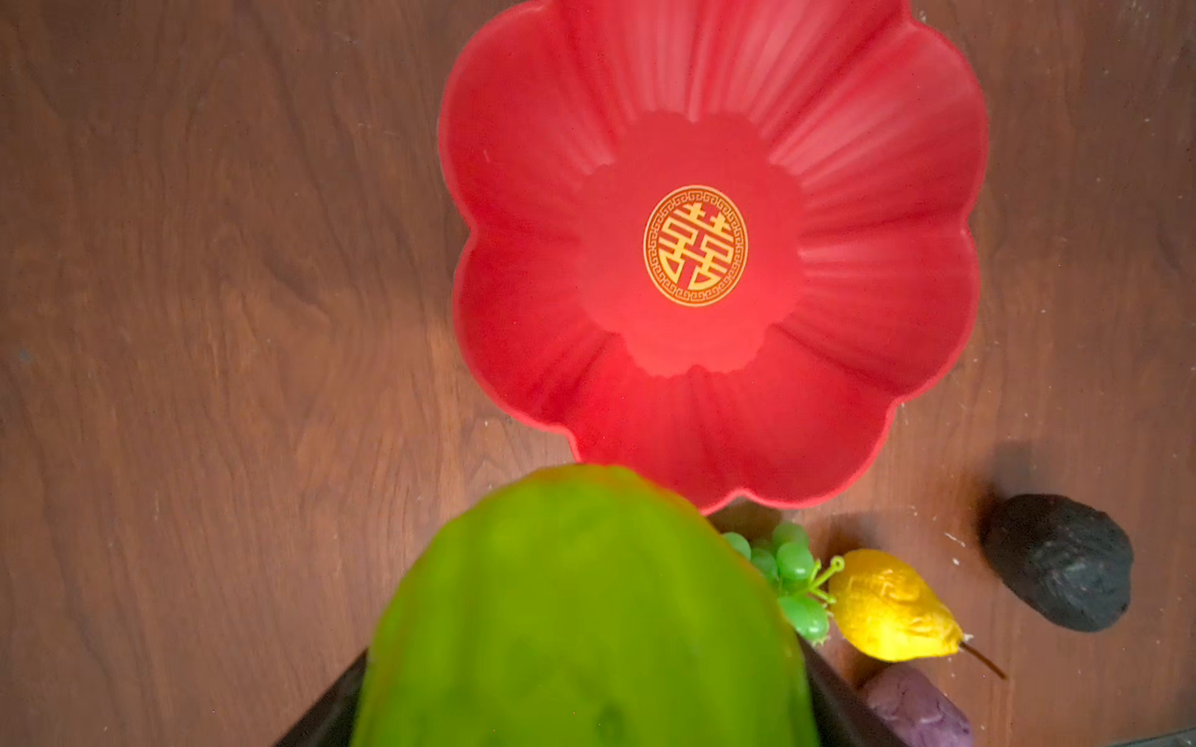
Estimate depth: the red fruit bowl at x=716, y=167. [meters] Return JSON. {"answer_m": 0.223}
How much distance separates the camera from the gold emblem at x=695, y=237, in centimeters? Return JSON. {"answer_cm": 22.7}
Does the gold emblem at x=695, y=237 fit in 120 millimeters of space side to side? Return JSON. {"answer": true}
